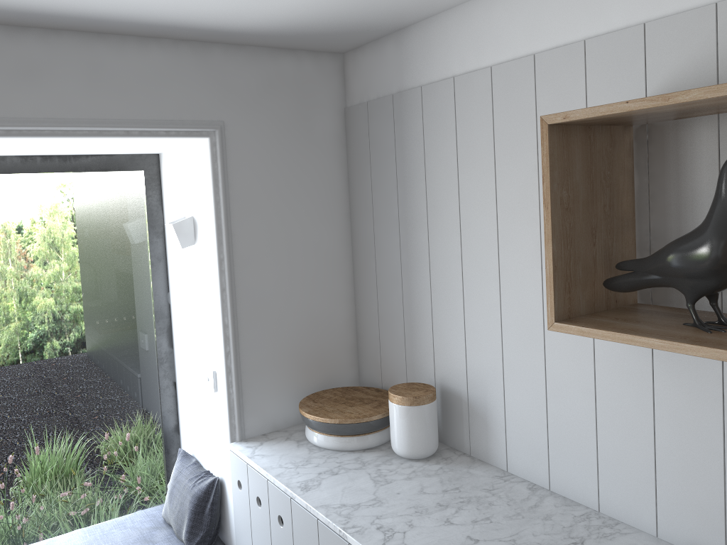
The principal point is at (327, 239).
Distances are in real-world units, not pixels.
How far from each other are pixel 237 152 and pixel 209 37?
39 centimetres

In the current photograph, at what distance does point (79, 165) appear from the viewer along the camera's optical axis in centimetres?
249

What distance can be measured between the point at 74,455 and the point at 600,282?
83.3 inches

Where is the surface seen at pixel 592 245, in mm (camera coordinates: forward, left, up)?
(1377, -582, -14)

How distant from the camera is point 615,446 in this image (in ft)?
5.09

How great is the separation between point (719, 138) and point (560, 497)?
3.30 ft

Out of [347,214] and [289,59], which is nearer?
[289,59]

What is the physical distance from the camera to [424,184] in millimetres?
2076

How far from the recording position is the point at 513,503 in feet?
5.51

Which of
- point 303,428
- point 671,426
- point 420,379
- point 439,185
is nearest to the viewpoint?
point 671,426

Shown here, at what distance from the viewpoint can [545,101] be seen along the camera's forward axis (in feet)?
5.39

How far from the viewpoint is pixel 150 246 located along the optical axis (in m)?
2.65

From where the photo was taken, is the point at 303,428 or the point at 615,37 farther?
the point at 303,428

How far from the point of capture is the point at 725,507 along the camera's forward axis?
1.34 m

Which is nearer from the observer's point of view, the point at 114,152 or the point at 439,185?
the point at 439,185

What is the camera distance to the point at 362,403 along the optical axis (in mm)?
2207

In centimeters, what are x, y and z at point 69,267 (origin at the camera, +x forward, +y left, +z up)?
(249, 102, -12)

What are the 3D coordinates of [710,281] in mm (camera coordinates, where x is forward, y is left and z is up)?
(1153, -704, -78)

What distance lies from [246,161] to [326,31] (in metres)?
0.52

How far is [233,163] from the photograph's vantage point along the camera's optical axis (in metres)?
2.21

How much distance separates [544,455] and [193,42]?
1695 mm

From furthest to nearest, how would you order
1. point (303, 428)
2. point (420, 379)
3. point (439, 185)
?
point (303, 428), point (420, 379), point (439, 185)

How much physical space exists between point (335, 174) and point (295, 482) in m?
1.13
